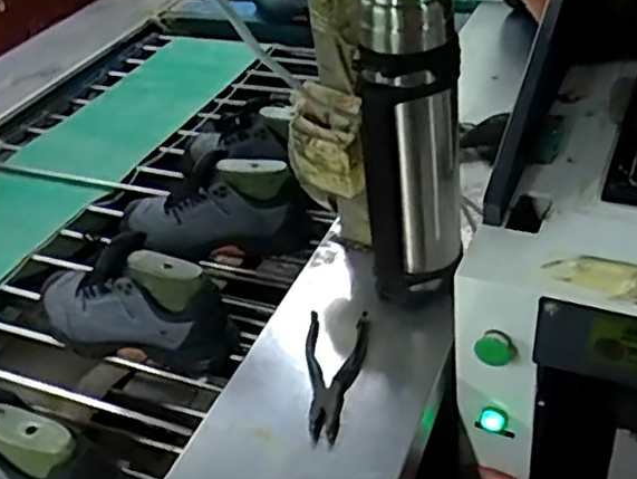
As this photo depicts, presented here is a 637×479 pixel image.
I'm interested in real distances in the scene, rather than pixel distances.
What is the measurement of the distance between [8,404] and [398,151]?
1.642ft

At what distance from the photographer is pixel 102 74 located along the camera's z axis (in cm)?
189.5

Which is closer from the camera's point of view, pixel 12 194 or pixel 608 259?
pixel 608 259

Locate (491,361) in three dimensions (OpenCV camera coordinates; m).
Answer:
(0.192, 0.135, 0.800)

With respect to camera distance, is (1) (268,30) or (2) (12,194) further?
(1) (268,30)

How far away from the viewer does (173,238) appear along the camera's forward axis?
1.168m

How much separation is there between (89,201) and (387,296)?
2.250 ft

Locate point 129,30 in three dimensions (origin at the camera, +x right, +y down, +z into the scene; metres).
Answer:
(-0.519, -0.577, 2.031)

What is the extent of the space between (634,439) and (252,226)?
65.5 centimetres

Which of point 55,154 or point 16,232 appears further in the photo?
point 55,154

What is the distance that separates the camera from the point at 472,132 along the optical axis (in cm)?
124.4

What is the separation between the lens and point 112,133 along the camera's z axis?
1.631m

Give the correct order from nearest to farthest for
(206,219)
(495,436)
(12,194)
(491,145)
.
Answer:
(495,436) → (206,219) → (491,145) → (12,194)

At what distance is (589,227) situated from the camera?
32.45 inches

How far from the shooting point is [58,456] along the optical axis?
0.737 meters

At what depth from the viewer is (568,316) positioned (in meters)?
0.732

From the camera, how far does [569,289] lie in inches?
29.04

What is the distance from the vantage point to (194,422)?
1354 millimetres

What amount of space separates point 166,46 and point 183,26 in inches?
5.39

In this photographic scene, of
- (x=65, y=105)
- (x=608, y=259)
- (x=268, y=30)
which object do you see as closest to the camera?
(x=608, y=259)

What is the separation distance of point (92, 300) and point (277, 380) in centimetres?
28.6

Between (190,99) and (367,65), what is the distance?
3.462ft

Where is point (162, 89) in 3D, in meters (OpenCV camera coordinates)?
(-0.387, -0.372, 1.827)
